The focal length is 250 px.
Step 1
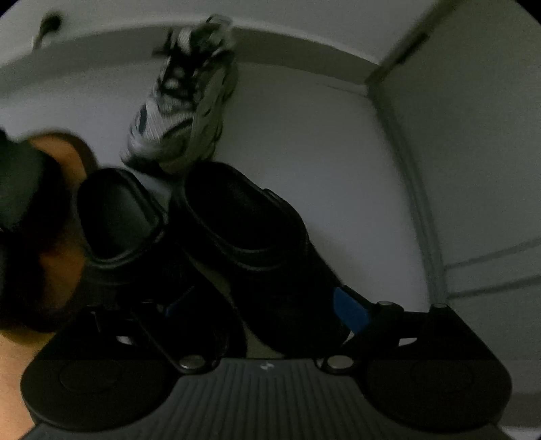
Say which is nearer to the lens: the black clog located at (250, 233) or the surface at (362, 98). black clog located at (250, 233)
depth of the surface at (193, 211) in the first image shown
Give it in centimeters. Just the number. 21.9
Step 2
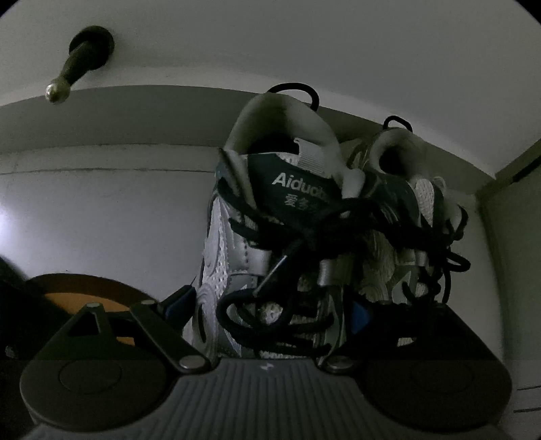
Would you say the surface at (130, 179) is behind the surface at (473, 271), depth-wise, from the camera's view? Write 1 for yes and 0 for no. 0
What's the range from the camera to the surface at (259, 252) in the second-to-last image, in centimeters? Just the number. 21.6
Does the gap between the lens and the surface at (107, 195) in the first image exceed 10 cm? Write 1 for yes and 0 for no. 1
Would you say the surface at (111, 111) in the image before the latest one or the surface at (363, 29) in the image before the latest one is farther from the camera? surface at (363, 29) in the image before the latest one
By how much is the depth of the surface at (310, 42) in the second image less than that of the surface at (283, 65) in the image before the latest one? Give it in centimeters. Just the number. 25.0
